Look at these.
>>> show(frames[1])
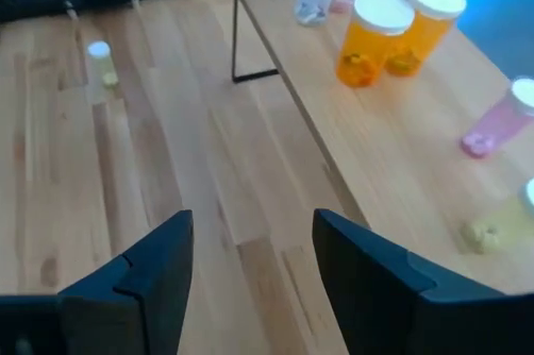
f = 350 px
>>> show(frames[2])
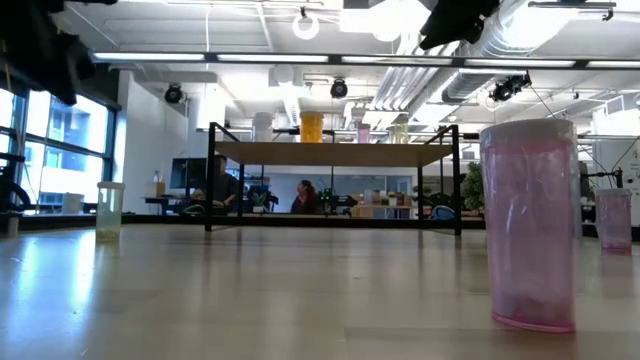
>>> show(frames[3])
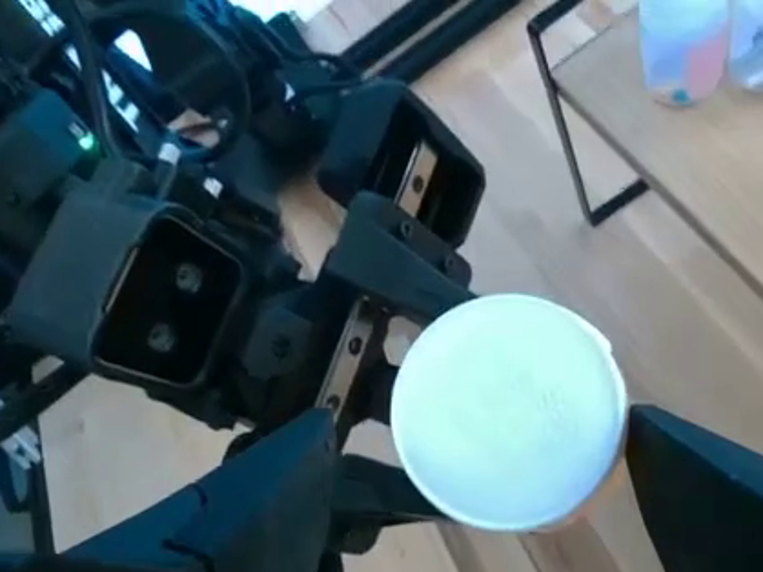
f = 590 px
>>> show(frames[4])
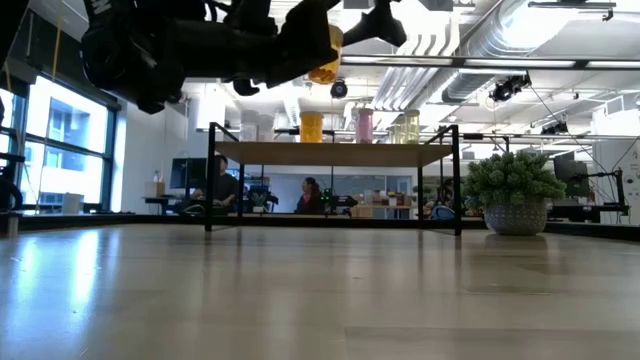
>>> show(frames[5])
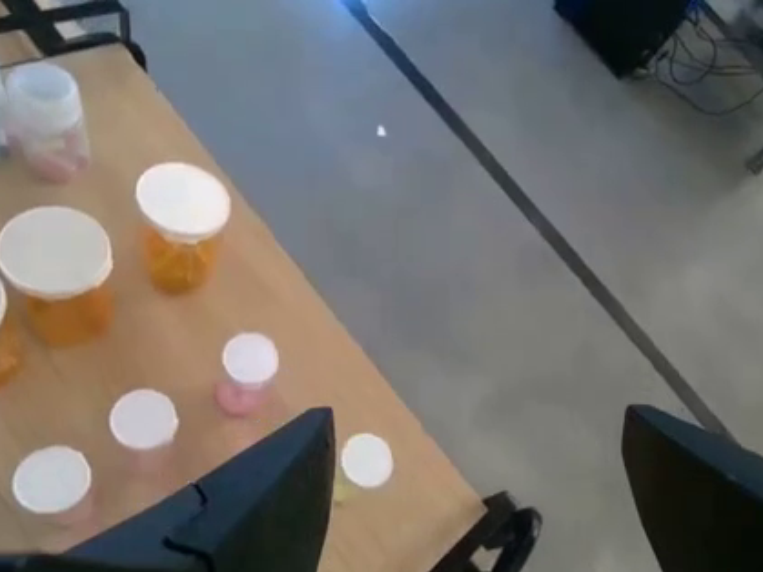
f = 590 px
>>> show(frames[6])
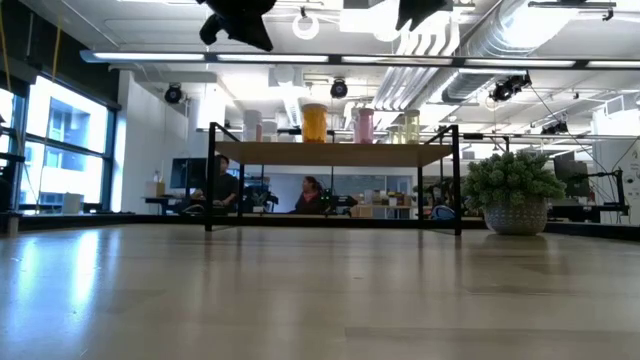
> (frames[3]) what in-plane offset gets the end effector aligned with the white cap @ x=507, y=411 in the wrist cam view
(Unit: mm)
Roughly 3 mm to the right and 4 mm up.
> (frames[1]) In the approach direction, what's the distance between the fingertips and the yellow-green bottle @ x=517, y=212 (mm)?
That'd be 74 mm.
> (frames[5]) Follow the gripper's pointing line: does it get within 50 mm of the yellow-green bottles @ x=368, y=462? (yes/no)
No.
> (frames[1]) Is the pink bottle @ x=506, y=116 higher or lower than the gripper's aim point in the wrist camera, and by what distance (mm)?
6 mm up relative to the gripper axis.
